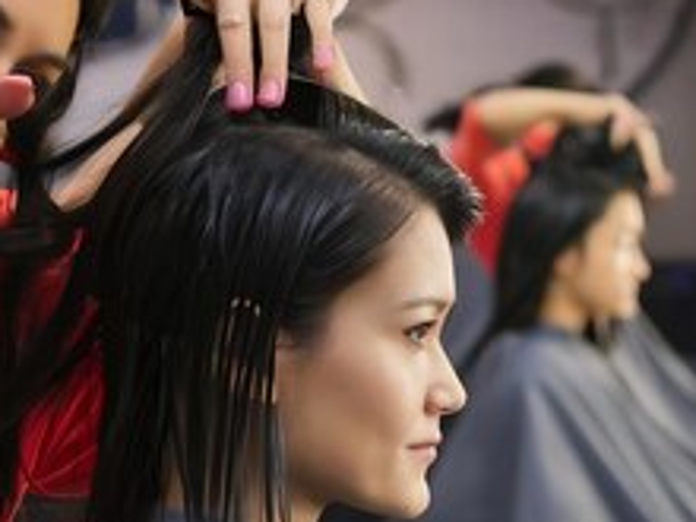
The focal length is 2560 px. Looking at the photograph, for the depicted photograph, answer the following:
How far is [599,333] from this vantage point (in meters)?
3.97

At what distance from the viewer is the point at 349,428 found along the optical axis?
4.34 feet

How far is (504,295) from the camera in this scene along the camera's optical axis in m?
3.90

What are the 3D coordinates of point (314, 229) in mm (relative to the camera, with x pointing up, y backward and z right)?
(16, -1293, -17)

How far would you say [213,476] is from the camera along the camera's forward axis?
1.31 m

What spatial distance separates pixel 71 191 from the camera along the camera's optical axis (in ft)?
4.52

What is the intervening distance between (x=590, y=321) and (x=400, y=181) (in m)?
2.64

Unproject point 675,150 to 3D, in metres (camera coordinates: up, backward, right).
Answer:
(0.44, -10.17, 1.29)

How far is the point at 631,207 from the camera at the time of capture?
386 cm

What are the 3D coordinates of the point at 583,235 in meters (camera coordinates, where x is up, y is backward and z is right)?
(0.04, -3.82, 0.35)

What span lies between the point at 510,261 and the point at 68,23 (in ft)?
8.67

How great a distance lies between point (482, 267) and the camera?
15.6ft

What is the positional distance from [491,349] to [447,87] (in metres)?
6.42

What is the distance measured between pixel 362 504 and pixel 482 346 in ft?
8.36

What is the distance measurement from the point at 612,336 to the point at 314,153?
9.16ft

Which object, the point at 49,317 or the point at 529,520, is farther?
the point at 529,520

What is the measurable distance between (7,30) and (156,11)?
5.19 meters

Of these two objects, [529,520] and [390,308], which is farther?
[529,520]

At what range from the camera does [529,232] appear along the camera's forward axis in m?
3.82

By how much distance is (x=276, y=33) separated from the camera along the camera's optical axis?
1.27m
